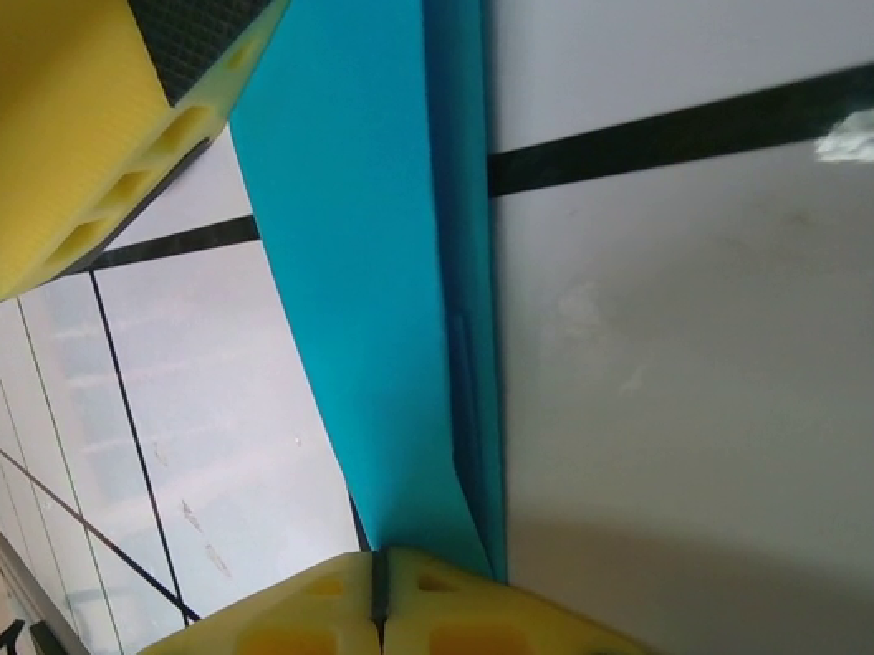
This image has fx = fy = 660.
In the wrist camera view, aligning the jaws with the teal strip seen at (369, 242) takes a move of 2 mm to the left and 49 mm up.
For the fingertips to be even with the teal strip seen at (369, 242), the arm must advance 6 mm.
